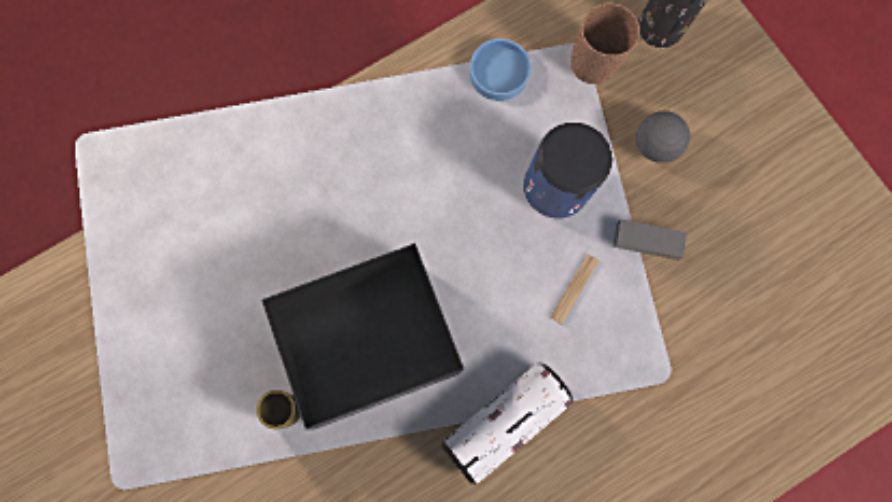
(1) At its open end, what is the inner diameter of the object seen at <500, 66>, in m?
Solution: 0.06 m
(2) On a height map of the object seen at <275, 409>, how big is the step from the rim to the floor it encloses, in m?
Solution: 0.06 m
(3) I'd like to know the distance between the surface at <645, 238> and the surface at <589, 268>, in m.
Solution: 0.07 m
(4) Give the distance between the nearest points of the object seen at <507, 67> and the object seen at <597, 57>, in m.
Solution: 0.05 m
